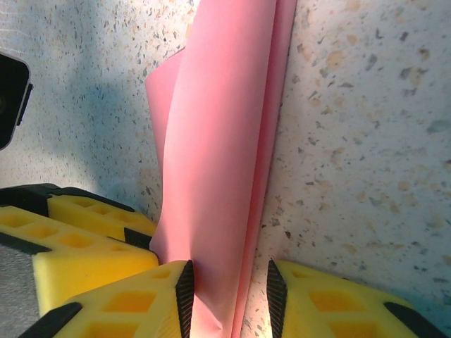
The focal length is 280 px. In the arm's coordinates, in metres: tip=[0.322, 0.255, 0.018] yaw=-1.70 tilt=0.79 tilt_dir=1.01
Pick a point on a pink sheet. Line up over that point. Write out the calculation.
Pink sheet: pixel (213, 95)
Spot straight below the gripper: (231, 273)
Error right in the picture ≈ -0.003 m
Error up in the picture ≈ 0.059 m
Picture right, in the arm's axes = (cos(yaw), sin(yaw)) = (cos(-1.70), sin(-1.70)) = (-0.129, -0.992)
Picture up, in the arm's axes = (-sin(yaw), cos(yaw)) = (0.992, -0.129)
Move = error right · picture right + error up · picture up = -0.003 · (-0.129, -0.992) + 0.059 · (0.992, -0.129) = (0.059, -0.005) m
Goal = tip + move = (0.322, 0.255) + (0.059, -0.005) = (0.381, 0.250) m
Distance to move = √(0.059² + (-0.005)²) = 0.059 m
Lined up before moving (within 0.02 m)? 0.059 ≥ 0.02, so no
